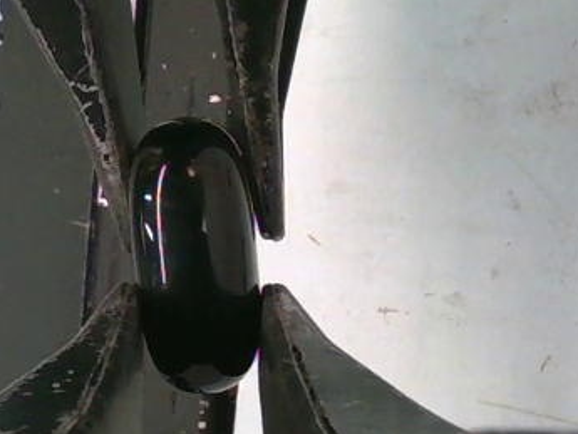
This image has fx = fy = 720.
**Question:** The spot at [114, 310] closer than 70 millimeters to the lens? (yes/no)
**Answer:** no

**Question:** Next, the distance between the spot at [329, 265] and the spot at [114, 310]. Tell me briefly.
**Answer:** Around 173 millimeters, point to point.

**Question:** What distance is the spot at [159, 401] from the camera at? Tell me briefly.
**Answer:** 306 millimeters or so.

**Question:** Give the depth of the spot at [10, 118] relative to the camera. Tell me briefly.
**Answer:** 322 millimeters.

**Question:** what's the real distance the spot at [56, 168] to the spot at [148, 46]
Tell me briefly.
**Answer:** About 69 millimeters, straight-line.

**Question:** Tell me the distance between the spot at [10, 118] and the spot at [159, 401]. Tell me briefly.
**Answer:** Just about 146 millimeters.

